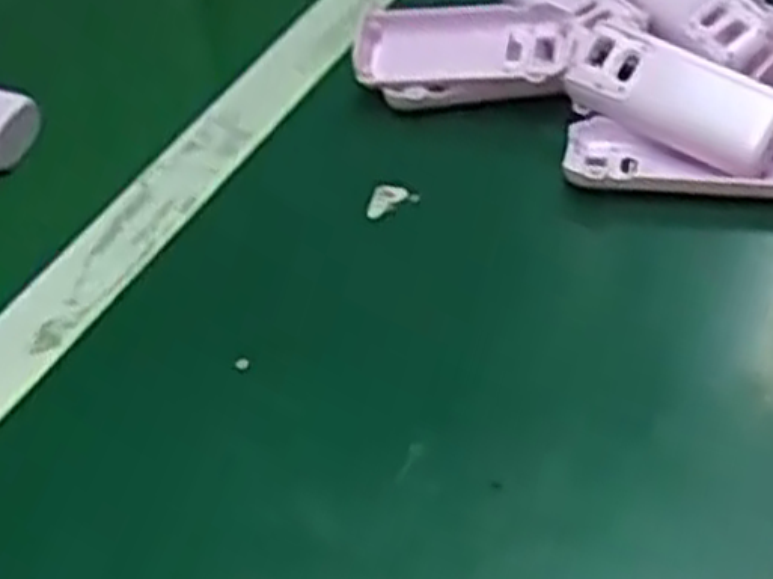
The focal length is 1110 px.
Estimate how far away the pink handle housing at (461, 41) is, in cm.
57.0
